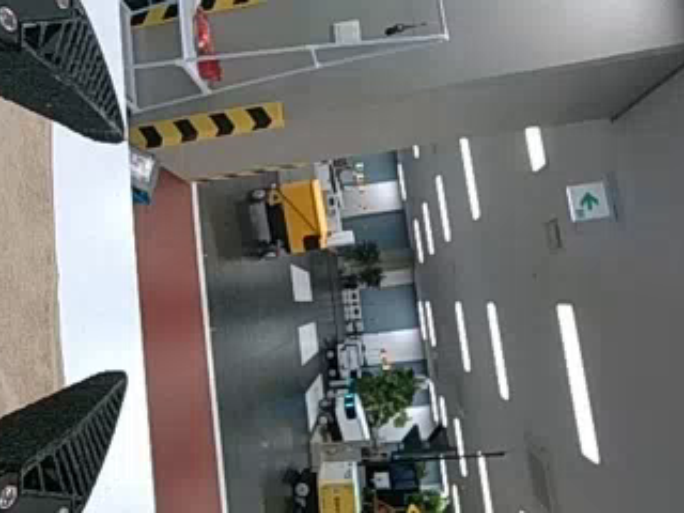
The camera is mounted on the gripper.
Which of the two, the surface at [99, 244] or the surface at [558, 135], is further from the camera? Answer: Comparing the surface at [99, 244] with the surface at [558, 135], the object at greater depth is the surface at [558, 135].
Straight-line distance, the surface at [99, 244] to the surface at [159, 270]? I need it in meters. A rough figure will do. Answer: The estimated distance from the surface at [159, 270] to the surface at [99, 244] is 2.3 metres.
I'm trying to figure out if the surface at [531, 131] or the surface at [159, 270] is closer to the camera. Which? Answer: Of the surface at [531, 131] and the surface at [159, 270], the lower depth value goes to the surface at [159, 270].
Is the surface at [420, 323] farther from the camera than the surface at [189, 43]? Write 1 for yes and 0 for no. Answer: 1
